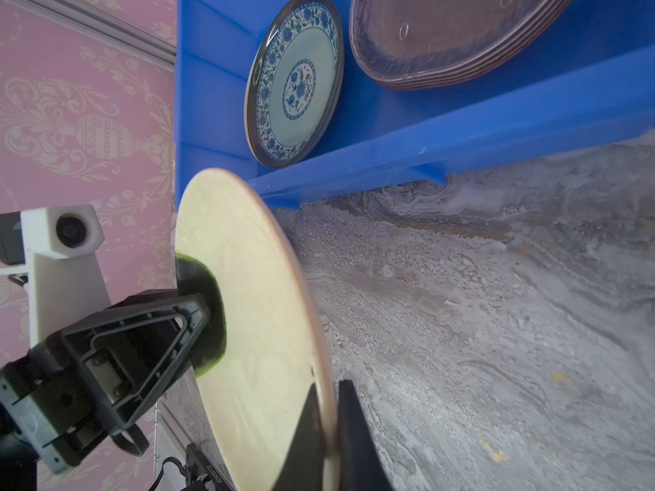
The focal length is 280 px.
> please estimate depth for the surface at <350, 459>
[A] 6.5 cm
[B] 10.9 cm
[A]
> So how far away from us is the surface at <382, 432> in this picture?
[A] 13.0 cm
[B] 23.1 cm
[B]
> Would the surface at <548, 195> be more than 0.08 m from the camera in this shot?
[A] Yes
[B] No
[A]
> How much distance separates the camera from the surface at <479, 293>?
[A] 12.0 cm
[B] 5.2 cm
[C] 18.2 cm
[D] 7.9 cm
[C]
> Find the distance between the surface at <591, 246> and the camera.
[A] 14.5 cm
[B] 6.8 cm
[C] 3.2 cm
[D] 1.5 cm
[A]
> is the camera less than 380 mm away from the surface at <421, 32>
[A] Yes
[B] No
[A]
